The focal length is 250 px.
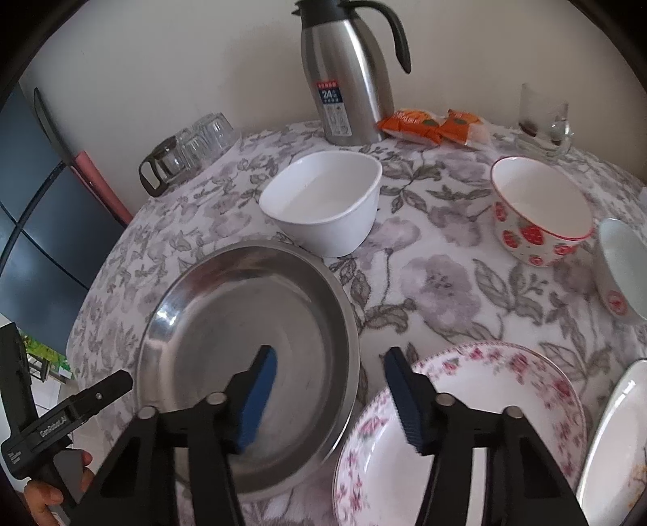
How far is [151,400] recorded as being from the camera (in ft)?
0.605

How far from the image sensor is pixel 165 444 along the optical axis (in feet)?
0.183

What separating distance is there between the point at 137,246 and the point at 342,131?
0.449 meters

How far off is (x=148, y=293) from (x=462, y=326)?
394 millimetres

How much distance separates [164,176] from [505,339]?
26.82 inches

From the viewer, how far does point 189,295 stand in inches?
9.68

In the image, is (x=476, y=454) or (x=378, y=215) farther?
(x=378, y=215)

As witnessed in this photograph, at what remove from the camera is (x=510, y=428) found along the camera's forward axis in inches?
2.05

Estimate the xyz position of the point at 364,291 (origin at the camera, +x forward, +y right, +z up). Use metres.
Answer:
(0.212, 0.031, -0.005)

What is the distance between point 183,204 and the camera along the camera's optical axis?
1.350ft

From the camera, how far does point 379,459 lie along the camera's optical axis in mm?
133

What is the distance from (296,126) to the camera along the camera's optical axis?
18.22 inches

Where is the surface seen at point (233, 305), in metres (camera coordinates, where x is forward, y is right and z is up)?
(0.243, -0.098, -0.021)

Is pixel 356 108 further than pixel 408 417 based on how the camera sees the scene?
Yes

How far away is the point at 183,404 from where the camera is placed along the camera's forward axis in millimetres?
197

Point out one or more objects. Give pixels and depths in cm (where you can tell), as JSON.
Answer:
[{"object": "white bowl", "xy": [324, 203], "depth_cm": 28.2}, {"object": "desk", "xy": [445, 284], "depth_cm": 19.4}, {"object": "pink plate", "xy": [486, 405]}]

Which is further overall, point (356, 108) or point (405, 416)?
point (356, 108)

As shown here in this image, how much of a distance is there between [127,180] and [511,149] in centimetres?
143.3
